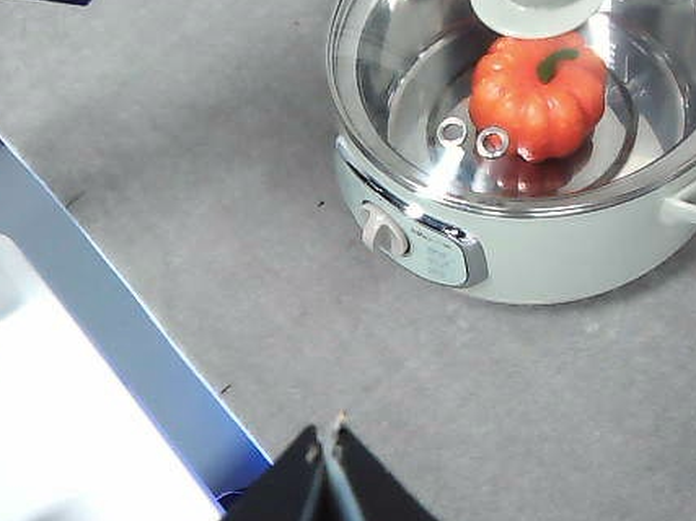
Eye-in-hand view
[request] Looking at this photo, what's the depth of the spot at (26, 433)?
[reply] Approximately 0.520 metres.
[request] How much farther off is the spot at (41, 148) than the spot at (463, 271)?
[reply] 0.214 metres.
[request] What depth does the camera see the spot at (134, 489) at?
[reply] Roughly 0.490 metres.
